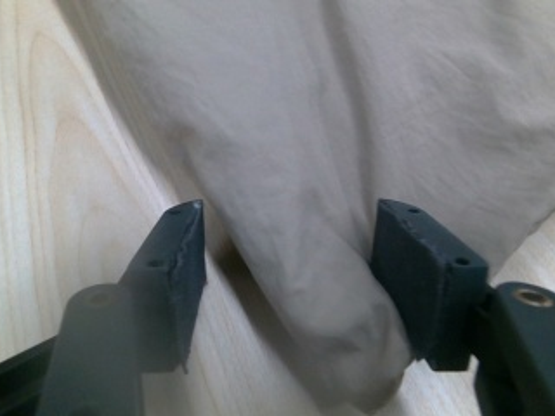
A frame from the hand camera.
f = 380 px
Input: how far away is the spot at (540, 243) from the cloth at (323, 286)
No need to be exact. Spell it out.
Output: seven centimetres
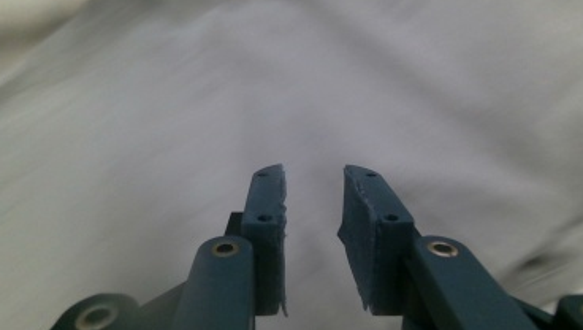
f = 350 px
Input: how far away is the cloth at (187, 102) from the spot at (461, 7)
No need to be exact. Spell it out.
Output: twenty centimetres
